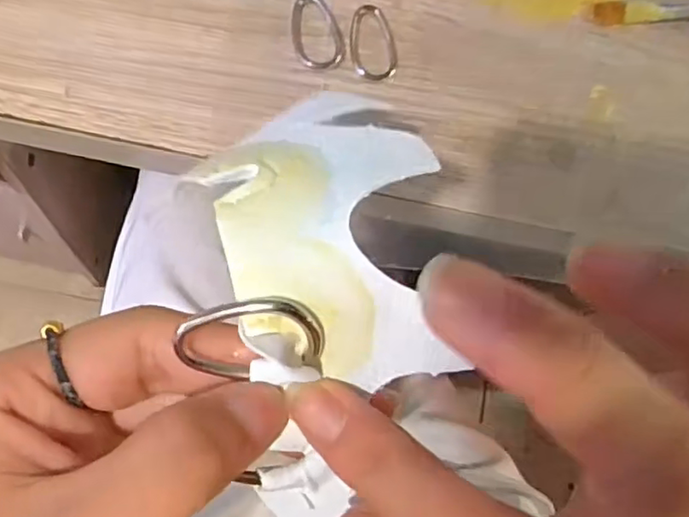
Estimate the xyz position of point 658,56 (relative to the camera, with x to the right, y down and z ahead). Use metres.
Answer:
(0.140, -0.089, 0.329)

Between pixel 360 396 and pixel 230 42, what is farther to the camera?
pixel 230 42

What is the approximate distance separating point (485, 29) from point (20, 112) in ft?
0.67

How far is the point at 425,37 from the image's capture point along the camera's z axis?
0.981ft

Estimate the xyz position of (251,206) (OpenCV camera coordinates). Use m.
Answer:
(-0.019, -0.010, 0.125)

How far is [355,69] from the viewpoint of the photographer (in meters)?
0.29

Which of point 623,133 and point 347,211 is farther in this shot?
point 623,133

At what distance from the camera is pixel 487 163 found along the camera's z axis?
0.974 ft

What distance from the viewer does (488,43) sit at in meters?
0.30

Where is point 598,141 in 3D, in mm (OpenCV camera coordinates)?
(110, -50, 311)

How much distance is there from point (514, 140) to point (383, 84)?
6.4 cm

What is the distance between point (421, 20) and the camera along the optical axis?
0.30 meters

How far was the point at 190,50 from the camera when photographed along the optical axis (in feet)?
0.88

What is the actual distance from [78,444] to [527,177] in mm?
237

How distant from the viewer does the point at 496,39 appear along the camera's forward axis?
1.008 feet

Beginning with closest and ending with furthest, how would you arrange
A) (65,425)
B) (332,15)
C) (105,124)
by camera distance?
(65,425) < (105,124) < (332,15)

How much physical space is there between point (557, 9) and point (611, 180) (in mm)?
81

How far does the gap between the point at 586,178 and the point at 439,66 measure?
0.08 m

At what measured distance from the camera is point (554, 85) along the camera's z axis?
12.21 inches

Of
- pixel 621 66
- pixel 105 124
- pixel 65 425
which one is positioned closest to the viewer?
pixel 65 425

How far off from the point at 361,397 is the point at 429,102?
0.20m

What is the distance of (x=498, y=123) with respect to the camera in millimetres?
300
